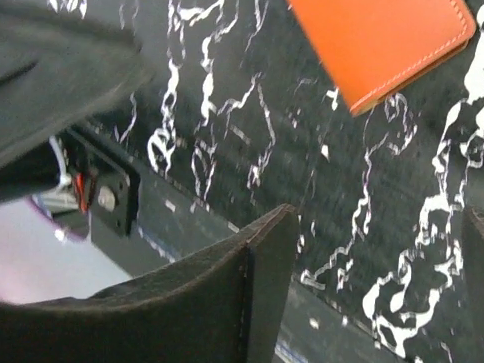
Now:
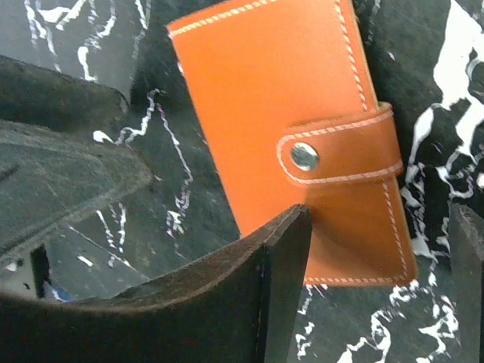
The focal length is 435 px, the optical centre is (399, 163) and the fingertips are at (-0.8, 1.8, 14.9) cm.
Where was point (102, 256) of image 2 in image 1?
[185, 203]
